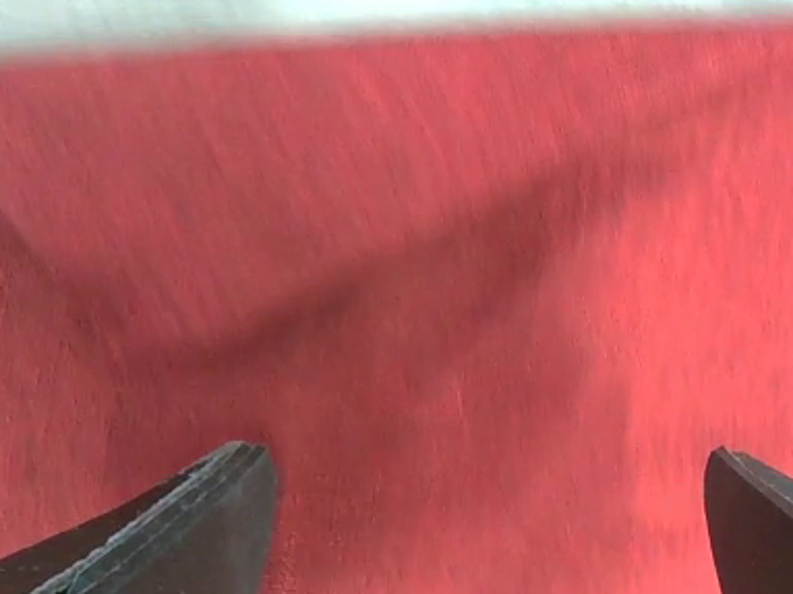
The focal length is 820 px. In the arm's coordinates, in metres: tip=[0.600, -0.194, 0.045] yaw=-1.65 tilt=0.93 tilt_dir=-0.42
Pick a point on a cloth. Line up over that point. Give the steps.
Cloth: pixel (491, 274)
Going straight down, the gripper lands at: (447, 457)
Error right in the picture ~ 0.009 m
Error up in the picture ~ 0.037 m
Picture right, in the arm's axes = (cos(yaw), sin(yaw)) = (cos(-1.65), sin(-1.65)) = (-0.079, -0.997)
Picture up, in the arm's axes = (-sin(yaw), cos(yaw)) = (0.997, -0.079)
Move = error right * picture right + error up * picture up = 0.009 * (-0.079, -0.997) + 0.037 * (0.997, -0.079) = (0.036, -0.012) m
New position = tip + move = (0.600, -0.194) + (0.036, -0.012) = (0.636, -0.206) m
Distance to move = sqrt(0.036**2 + (-0.012)**2) = 0.038 m
Lined up already (within 0.02 m)? 0.038 >= 0.02, so no
